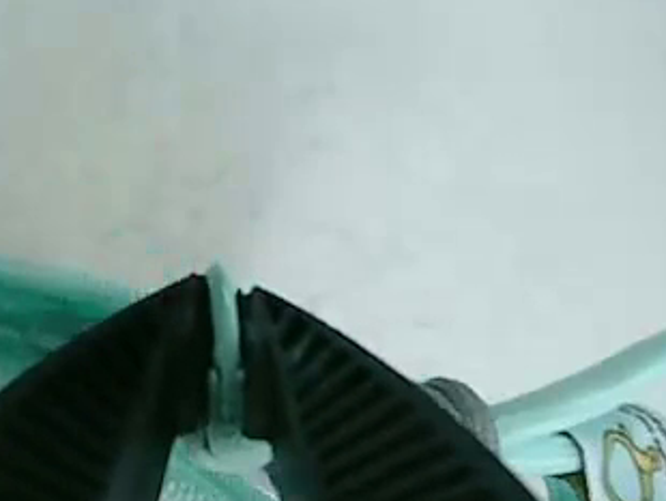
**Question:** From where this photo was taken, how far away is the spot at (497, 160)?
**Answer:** Maybe 45.4 centimeters.

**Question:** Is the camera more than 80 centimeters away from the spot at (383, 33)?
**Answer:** No

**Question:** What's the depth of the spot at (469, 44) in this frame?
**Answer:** The depth is 46.1 centimeters.

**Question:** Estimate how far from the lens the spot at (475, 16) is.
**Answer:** It's roughly 46.6 centimeters from the lens.

